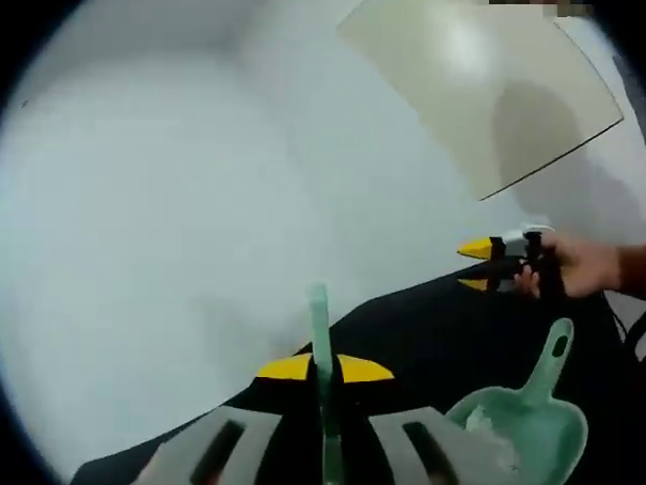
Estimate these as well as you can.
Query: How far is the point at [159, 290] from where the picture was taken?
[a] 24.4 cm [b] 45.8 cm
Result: b
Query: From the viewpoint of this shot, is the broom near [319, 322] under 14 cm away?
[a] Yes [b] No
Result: a
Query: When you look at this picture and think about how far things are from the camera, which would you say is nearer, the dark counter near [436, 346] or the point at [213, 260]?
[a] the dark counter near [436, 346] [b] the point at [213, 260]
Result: a
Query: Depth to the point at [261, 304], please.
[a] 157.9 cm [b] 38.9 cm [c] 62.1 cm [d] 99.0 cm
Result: c
